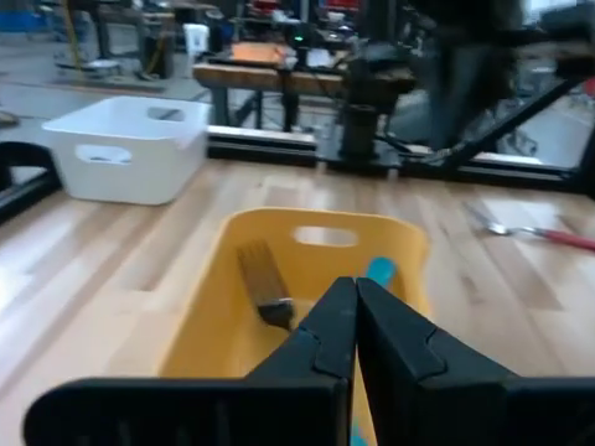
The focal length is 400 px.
Find the distance between the point at (205, 159) and the point at (35, 294). (in millimeters)
=> 340 millimetres
Find the distance between the point at (258, 223) and the point at (88, 245). (in millimeters)
=> 184 millimetres
Find the distance between the point at (405, 294) and the point at (89, 367). (in millimeters)
=> 217 millimetres
Depth to the point at (89, 367), please. (in millimeters)
=> 264 millimetres
The point at (88, 245) and the point at (253, 328): which of them is farther from the lens?
=> the point at (88, 245)
Estimate the camera's range to the point at (405, 294). (in millimeters)
=> 286 millimetres
Depth of the point at (35, 294) from the viewer? (in millimeters)
=> 325 millimetres
Tell me the distance from the camera to the point at (258, 223). (in millimeters)
=> 318 millimetres
